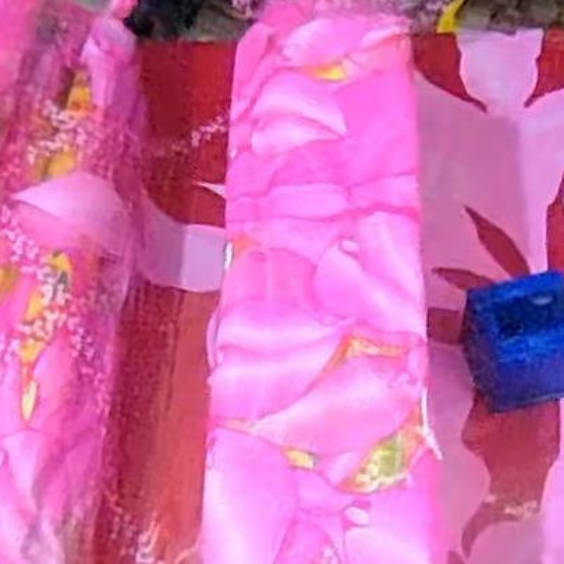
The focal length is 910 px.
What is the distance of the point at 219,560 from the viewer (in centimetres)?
32.3

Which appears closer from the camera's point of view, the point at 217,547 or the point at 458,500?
the point at 217,547

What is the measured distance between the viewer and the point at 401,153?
415 millimetres

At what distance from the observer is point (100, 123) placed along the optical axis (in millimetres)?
538

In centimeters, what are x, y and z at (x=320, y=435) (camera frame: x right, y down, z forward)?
(1.5, 5.8, 34.5)

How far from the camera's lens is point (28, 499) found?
0.400 m

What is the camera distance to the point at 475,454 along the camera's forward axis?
0.453m

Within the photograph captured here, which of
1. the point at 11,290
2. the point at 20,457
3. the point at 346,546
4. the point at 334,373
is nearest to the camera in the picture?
the point at 346,546

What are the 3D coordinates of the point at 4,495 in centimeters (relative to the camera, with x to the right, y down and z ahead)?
(-12.2, 9.3, 39.7)

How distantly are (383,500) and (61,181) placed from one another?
26.9cm

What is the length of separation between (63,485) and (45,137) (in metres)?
0.208

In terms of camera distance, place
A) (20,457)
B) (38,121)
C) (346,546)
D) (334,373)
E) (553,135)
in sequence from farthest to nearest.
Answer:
(553,135) > (38,121) > (20,457) > (334,373) > (346,546)

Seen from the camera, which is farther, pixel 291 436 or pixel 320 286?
pixel 320 286

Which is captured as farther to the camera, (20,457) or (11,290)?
(11,290)

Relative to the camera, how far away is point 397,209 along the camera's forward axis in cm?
39.9

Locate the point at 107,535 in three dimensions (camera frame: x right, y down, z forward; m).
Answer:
(-0.083, 0.121, 0.431)

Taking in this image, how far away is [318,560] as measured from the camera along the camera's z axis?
32.0cm

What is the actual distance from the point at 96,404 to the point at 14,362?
0.043 meters

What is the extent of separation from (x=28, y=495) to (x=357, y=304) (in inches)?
6.64

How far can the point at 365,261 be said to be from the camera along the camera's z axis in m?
0.383

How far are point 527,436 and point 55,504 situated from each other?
234 mm

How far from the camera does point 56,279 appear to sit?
0.460m

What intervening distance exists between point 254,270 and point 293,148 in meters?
0.066
